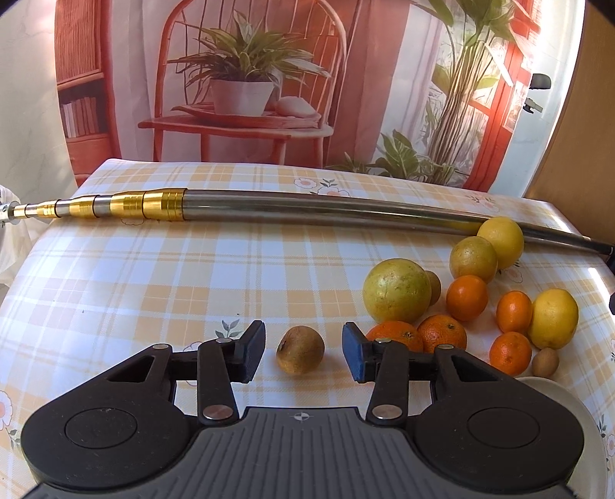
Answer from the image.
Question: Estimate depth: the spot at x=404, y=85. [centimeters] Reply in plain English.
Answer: The spot at x=404, y=85 sits 53.5 cm from the camera.

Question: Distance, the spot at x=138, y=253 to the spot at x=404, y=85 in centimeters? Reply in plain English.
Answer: Taking depth into account, the spot at x=138, y=253 and the spot at x=404, y=85 are 62.7 cm apart.

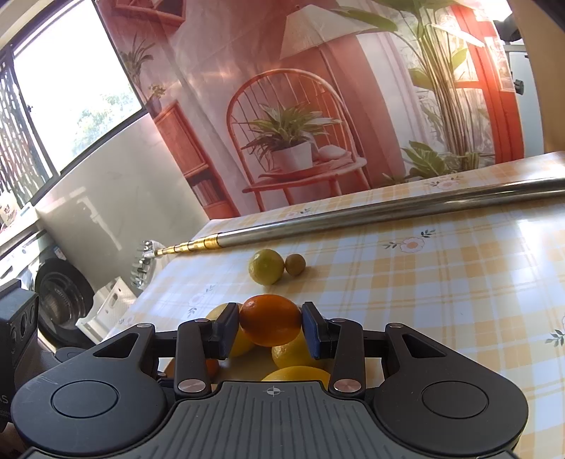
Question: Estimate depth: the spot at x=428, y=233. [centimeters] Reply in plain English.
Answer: The spot at x=428, y=233 sits 28.8 cm from the camera.

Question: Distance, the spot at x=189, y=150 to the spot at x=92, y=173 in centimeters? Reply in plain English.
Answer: Taking depth into account, the spot at x=189, y=150 and the spot at x=92, y=173 are 67.1 cm apart.

